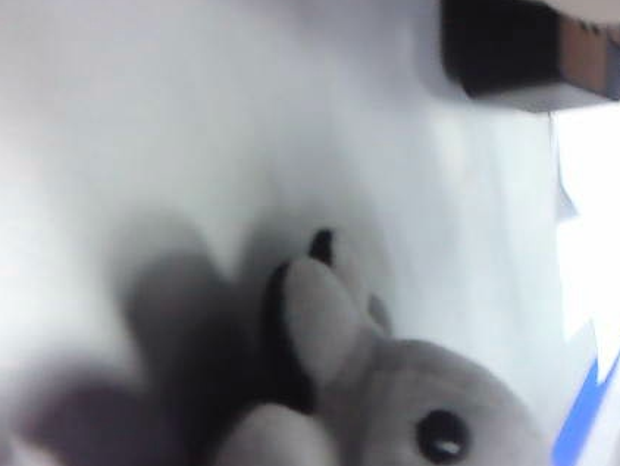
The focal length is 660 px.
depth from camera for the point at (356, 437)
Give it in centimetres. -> Roughly 10.5 cm.
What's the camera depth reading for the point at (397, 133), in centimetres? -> Roughly 18.7 cm.
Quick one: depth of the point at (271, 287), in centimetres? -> Roughly 14.8 cm.
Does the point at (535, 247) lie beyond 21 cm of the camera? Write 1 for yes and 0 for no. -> 1
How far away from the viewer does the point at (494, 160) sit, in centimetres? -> Roughly 23.6 cm.
